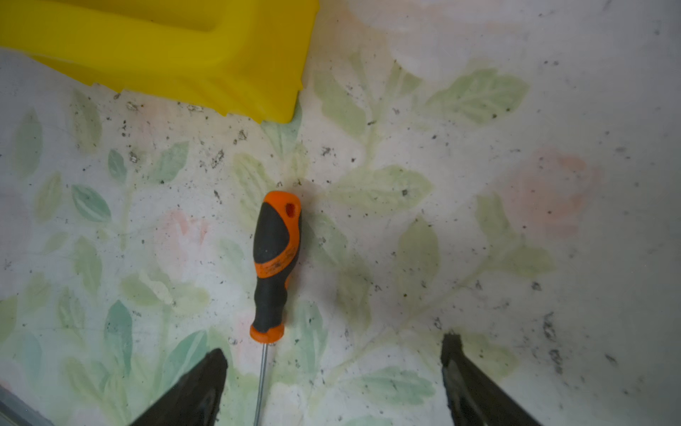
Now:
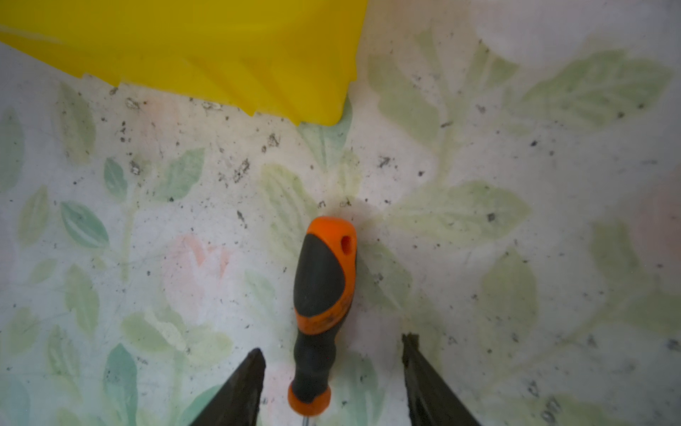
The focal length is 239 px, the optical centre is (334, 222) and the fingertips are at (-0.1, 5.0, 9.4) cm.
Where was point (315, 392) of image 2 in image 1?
[270, 324]
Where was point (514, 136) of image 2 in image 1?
[420, 132]
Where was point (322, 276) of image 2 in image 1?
[272, 233]
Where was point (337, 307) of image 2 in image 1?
[283, 255]
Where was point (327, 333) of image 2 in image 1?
[277, 276]
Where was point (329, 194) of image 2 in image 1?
[285, 176]
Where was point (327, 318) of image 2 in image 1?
[275, 264]
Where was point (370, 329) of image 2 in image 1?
[316, 281]
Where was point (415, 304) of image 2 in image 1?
[350, 260]
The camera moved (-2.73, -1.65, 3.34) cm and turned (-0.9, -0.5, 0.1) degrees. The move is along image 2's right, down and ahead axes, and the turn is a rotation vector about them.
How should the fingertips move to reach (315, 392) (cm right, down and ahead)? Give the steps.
Same point in image 1: (270, 324)
Lens distortion: small
Corrected for the turn = (270, 324) rotated by (0.9, 0.5, -0.1) degrees = (273, 319)
Shift in y = 319 - 392 = -73 px
Pixels from centre = 319 - 222 = 97 px
Depth = (focal length * move down - pixels from centre * move ahead) / shift = (239 * (-1.65) - 97 * 3.34) / (-73) = (-394.35 - 323.98) / (-73) = -718.33 / (-73) = 9.8 cm
Right of the camera ~ -0.8 cm
Down from the camera ~ 6.5 cm
From the fingertips = (right, down, depth) - fingertips = (-0.8, 6.5, 9.8) - (-0.1, 5.0, 9.4) = (-0.7, 1.5, 0.4) cm
Between the fingers? maybe
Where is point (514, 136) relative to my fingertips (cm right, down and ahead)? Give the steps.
Same point in image 1: (420, 132)
Lens distortion: small
Corrected for the turn = (420, 132) rotated by (0.9, 0.5, -0.1) degrees = (423, 127)
Shift in x = 423 - 514 = -91 px
Pixels from centre = 423 - 334 = 89 px
Depth = (focal length * move right - pixels from centre * move ahead) / shift = (239 * (-2.73) - 89 * 3.34) / (-91) = (-652.47 - 297.26) / (-91) = -949.73 / (-91) = 10.4 cm
Right of the camera ~ 7.9 cm
Down from the camera ~ -3.5 cm
From the fingertips = (right, down, depth) - fingertips = (7.9, -3.5, 10.4) - (-0.1, 5.0, 9.4) = (8.0, -8.5, 1.0) cm
Between the fingers? no
